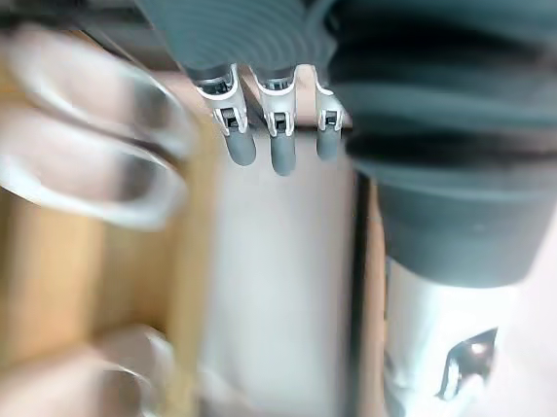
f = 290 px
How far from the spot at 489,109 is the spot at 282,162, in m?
Best guess: 0.142 meters.

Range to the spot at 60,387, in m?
Approximately 0.307 meters.

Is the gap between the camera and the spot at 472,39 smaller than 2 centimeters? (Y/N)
N.

